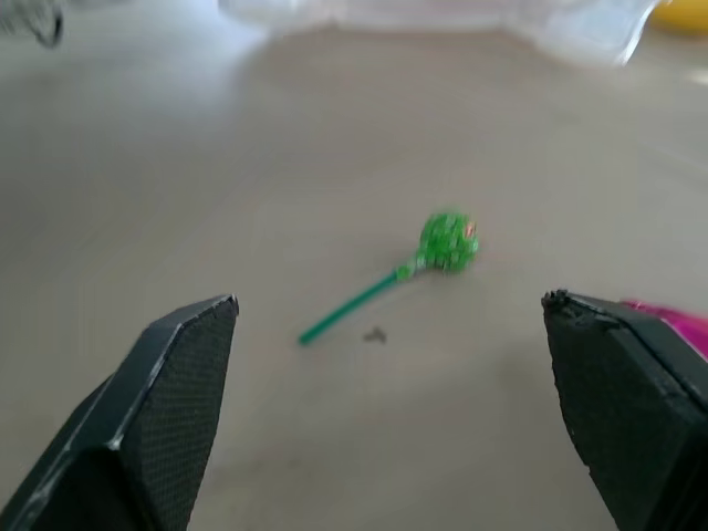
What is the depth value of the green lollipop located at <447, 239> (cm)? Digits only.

15.5

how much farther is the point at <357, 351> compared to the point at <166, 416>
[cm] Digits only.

7.7

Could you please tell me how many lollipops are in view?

There is one lollipop in view.

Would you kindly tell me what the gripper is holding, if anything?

The gripper isn't holding anything.

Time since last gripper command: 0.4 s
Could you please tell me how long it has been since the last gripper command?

0.4 s

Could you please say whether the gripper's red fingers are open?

They're open, but black, not red.

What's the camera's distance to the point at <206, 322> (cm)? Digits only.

8.5

